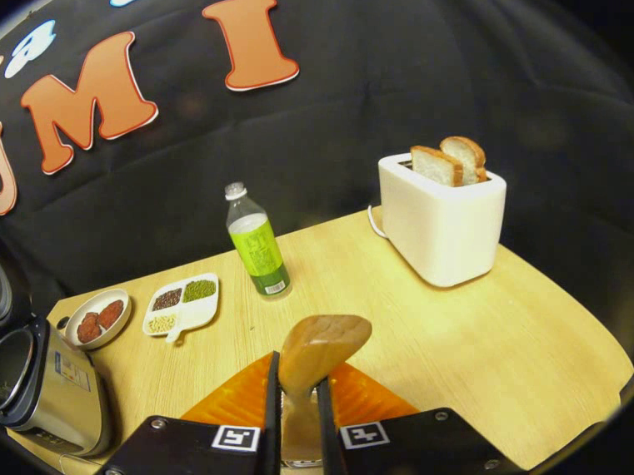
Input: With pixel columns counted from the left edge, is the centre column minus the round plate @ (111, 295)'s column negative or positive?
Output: positive
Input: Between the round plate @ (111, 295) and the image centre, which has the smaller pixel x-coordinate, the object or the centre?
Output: the object
